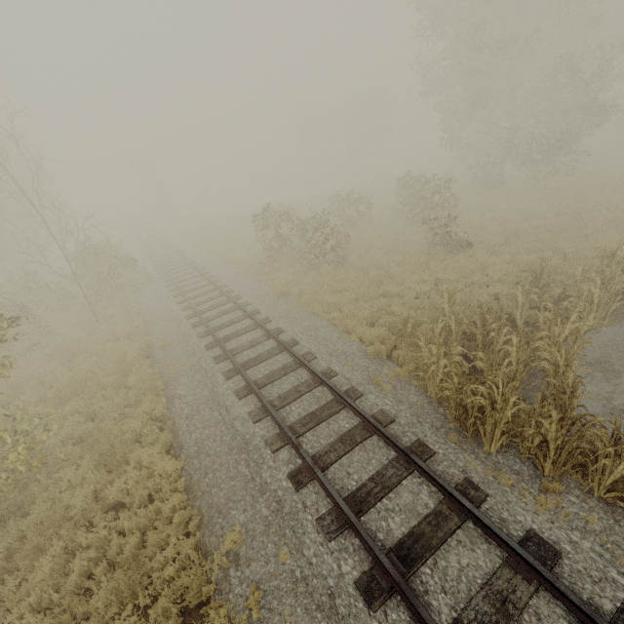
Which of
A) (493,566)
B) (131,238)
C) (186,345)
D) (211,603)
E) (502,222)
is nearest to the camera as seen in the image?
(493,566)

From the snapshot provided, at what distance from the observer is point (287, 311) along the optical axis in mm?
12438

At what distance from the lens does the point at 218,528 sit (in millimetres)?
5609

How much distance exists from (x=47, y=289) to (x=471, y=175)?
2967cm

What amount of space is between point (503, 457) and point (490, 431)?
2.19 ft

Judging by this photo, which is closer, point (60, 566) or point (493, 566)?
point (493, 566)

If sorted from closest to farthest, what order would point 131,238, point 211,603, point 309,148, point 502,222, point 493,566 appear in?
point 493,566 < point 211,603 < point 502,222 < point 131,238 < point 309,148

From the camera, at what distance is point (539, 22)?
65.8 feet

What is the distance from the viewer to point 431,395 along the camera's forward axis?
7.36 m

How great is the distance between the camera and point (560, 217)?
1580 centimetres

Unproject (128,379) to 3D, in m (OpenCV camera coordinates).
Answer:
(-6.06, 2.23, 10.29)

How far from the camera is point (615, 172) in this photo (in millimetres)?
21797

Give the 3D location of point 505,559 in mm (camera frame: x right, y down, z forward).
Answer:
(2682, 3426, 4324)

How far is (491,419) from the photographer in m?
5.48

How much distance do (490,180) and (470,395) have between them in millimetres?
23953

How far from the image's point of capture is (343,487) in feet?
18.6

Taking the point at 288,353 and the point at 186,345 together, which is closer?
the point at 288,353

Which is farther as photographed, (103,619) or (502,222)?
(502,222)

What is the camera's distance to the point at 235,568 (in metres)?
5.02

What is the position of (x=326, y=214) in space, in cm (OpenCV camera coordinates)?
(80, -553, 1761)

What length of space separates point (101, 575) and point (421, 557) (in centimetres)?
552

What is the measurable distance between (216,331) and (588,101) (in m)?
28.8

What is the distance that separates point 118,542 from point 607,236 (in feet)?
63.6
